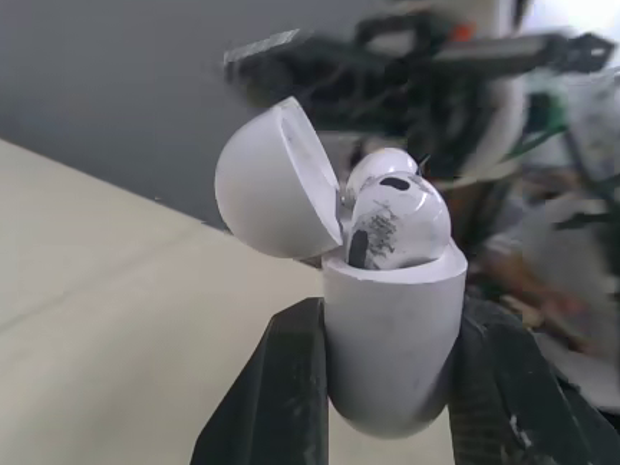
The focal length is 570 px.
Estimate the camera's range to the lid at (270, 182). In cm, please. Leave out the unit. 7.5
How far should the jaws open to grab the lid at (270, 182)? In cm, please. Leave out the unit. 1.8
